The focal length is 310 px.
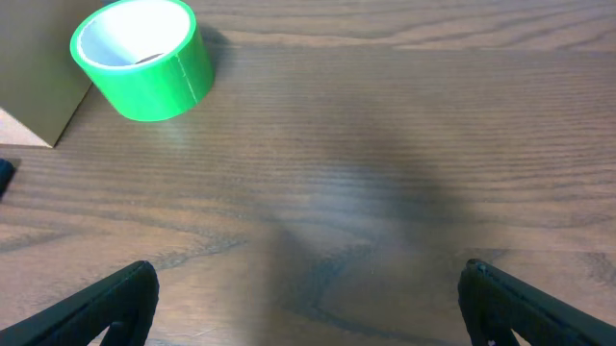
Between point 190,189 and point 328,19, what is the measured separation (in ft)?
0.683

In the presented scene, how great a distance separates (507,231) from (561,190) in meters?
0.052

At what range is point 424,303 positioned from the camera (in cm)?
17.3

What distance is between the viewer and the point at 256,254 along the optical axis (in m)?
0.189

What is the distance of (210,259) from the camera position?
0.188m

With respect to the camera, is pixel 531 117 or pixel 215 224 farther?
pixel 531 117

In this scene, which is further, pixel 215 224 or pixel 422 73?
pixel 422 73

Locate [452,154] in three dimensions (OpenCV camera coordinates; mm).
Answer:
(105, -12, 221)

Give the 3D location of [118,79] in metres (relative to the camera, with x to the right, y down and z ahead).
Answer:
(-0.125, -0.062, 0.207)

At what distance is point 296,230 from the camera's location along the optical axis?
0.196 m

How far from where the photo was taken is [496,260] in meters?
0.183

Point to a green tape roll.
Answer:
(144, 58)

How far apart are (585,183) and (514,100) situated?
78 millimetres

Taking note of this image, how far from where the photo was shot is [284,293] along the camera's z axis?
17.8cm

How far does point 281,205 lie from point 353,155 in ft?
0.206

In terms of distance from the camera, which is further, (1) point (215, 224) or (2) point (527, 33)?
(2) point (527, 33)

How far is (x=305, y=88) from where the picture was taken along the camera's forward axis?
256mm

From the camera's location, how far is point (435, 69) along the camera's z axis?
263 mm
